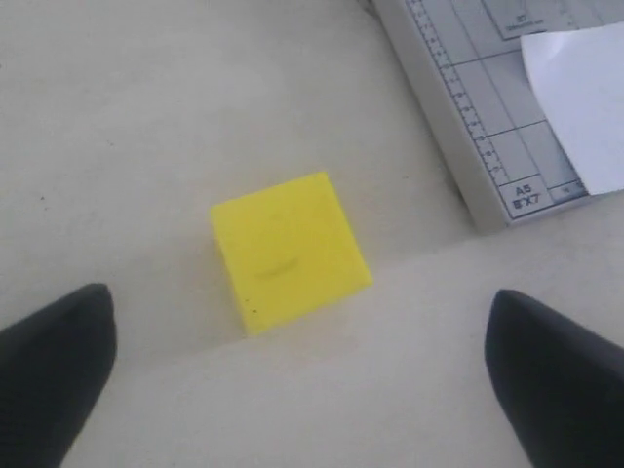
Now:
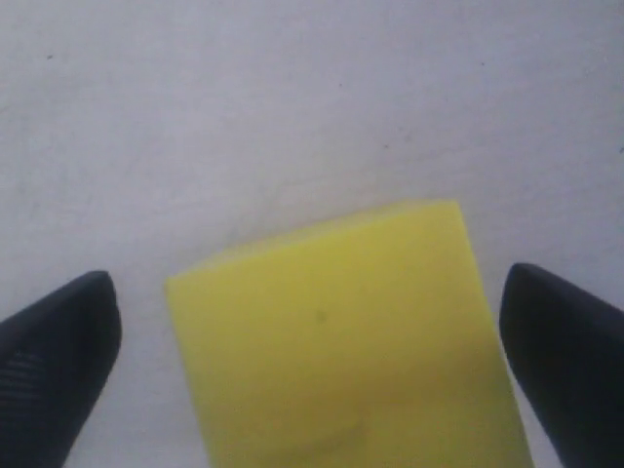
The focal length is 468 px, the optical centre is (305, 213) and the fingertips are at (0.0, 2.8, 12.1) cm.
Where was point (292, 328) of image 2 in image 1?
[263, 222]
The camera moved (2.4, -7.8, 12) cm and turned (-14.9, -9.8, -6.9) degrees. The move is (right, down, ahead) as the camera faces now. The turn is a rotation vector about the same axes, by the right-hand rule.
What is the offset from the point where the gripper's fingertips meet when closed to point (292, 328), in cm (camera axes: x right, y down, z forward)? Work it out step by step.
Match in image 1: (263, 222)
Lens distortion: small
Without the rotation = (263, 222) rotated by (14.9, 9.8, 6.9) degrees = (350, 98)
Shift in y = 98 - 328 = -230 px
Pixels from centre = 98 - 213 = -115 px
Depth = (focal length * move down - pixels from centre * move ahead) / shift = (468 * (-7.8) - (-115) * 12) / (-230) = (-3650.4 - (-1380)) / (-230) = -2270.4 / (-230) = 9.9 cm
Right of the camera = (x - centre x) * depth / focal length = (292 - 305) * 9.9 / 468 = -0.3 cm
Down from the camera = (y - centre y) * depth / focal length = (328 - 213) * 9.9 / 468 = 2.4 cm
From the fingertips = (right, down, depth) - fingertips = (-0.3, 2.4, 9.9) - (0.0, 2.8, 12.1) = (-0.3, -0.4, -2.2) cm
If I closed now, would that point be between the fingertips? maybe
